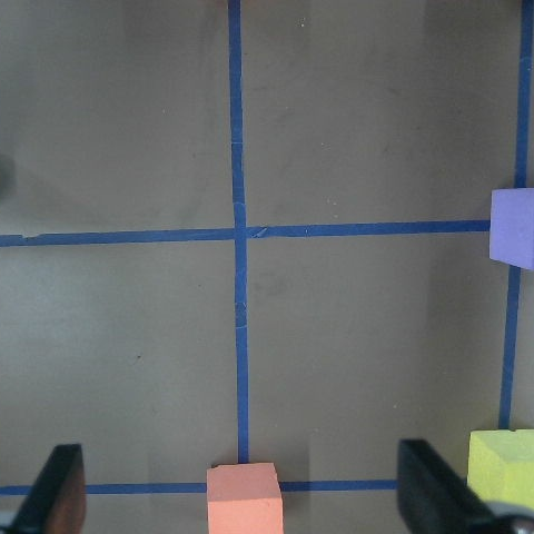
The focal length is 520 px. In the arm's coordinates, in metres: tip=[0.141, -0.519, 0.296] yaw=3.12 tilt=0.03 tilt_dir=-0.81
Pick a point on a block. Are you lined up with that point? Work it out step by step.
Block: at (245, 505)
Spot straight below the gripper: (222, 305)
Gap right in the picture ≈ 0.015 m
Gap up in the picture ≈ -0.156 m
Picture right, in the arm's axes = (cos(yaw), sin(yaw)) = (cos(3.12), sin(3.12)) = (-1.000, 0.022)
Picture up, in the arm's axes = (-sin(yaw), cos(yaw)) = (-0.022, -1.000)
Move = gap right · picture right + gap up · picture up = 0.015 · (-1.000, 0.022) + (-0.156) · (-0.022, -1.000) = (-0.012, 0.156) m
Goal = tip + move = (0.141, -0.519) + (-0.012, 0.156) = (0.129, -0.363) m
Length of the move = √((-0.012)² + 0.156²) = 0.156 m
Lined up (within 0.02 m)? 0.156 ≥ 0.02, so no
